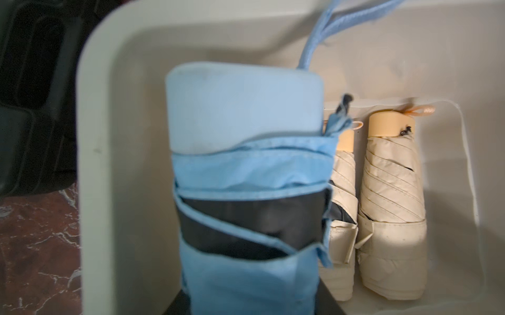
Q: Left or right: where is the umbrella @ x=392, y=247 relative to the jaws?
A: Right
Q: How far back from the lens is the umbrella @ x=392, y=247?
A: Around 0.16 m
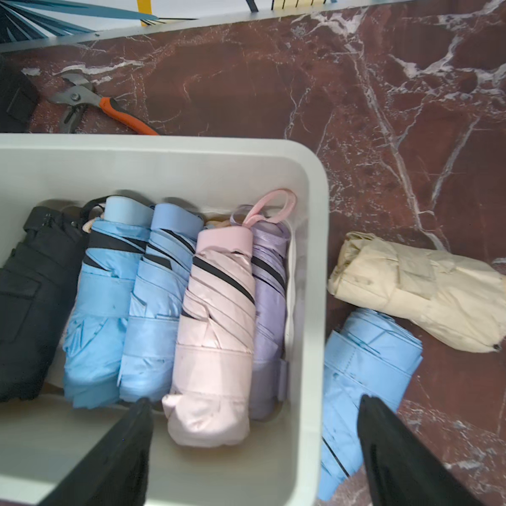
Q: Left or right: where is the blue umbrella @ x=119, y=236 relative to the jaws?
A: Left
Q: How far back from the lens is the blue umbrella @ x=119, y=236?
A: Around 0.24 m
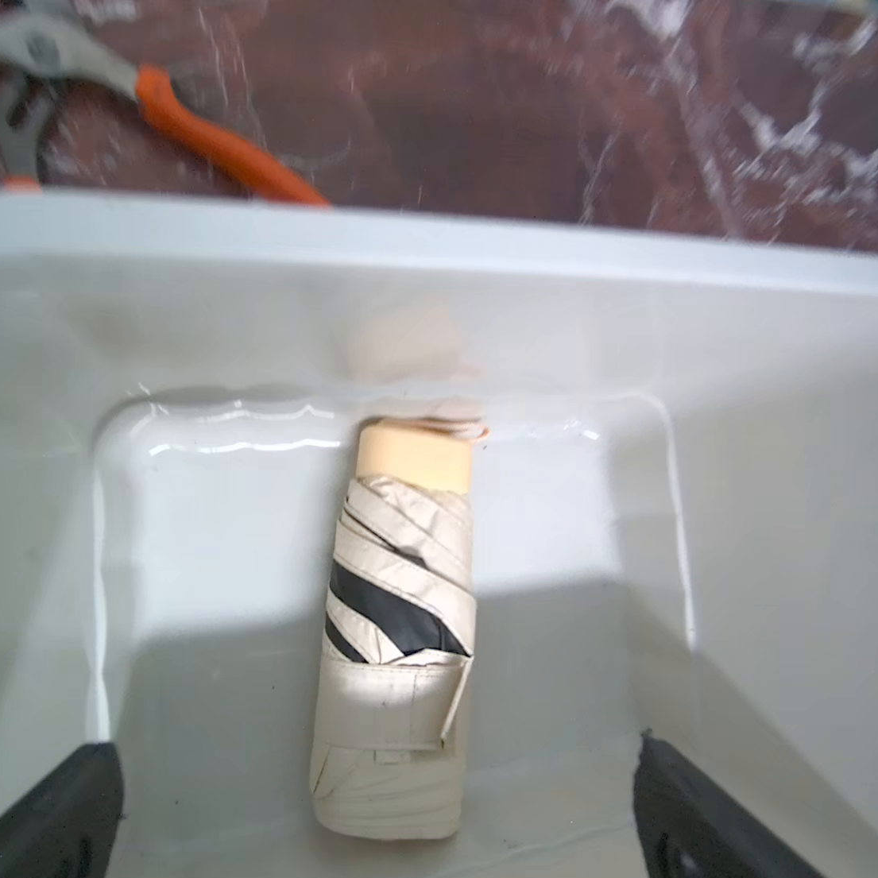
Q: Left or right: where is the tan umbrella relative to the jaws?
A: Right
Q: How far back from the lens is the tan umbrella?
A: Around 0.22 m
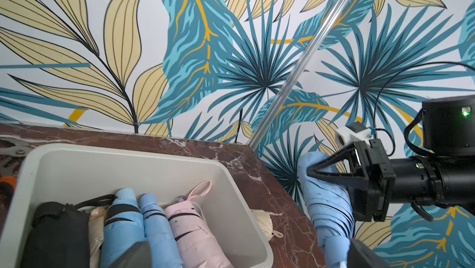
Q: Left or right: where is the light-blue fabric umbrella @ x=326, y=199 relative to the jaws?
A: Right
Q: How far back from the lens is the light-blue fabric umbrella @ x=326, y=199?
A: Around 0.26 m
